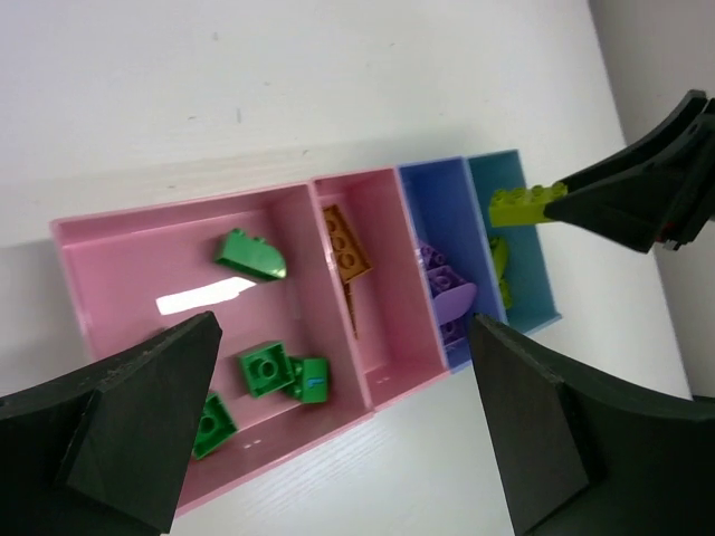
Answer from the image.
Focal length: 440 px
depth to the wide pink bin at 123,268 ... 0.291 metres
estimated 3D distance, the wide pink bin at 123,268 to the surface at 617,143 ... 0.670 metres
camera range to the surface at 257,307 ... 0.335 metres
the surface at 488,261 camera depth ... 0.375 metres
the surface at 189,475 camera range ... 0.265 metres
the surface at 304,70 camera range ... 0.382 metres
